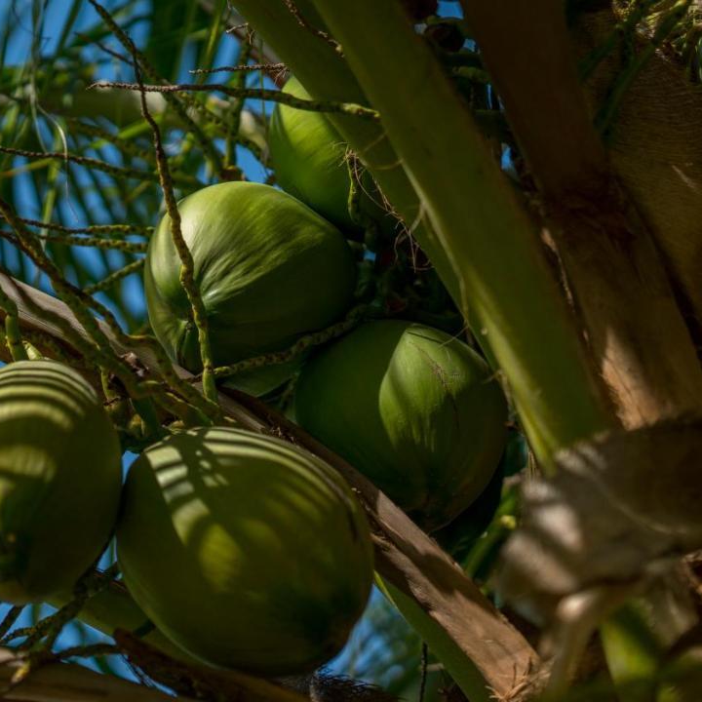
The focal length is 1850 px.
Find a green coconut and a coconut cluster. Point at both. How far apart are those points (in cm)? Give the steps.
Green coconut: at (244, 550), depth ≈ 142.7 cm
Coconut cluster: at (185, 491), depth ≈ 146.8 cm
Gap in the image plane ≈ 6.3 cm
Depth gap = 146.8 - 142.7 = 4.1 cm
Distance = sqrt(gap in the image plane^2 + depth gap^2) = sqrt(6.3^2 + 4.1^2) = 7.5 cm
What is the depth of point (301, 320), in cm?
185.8
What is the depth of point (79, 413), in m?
1.476
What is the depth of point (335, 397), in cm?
181.9
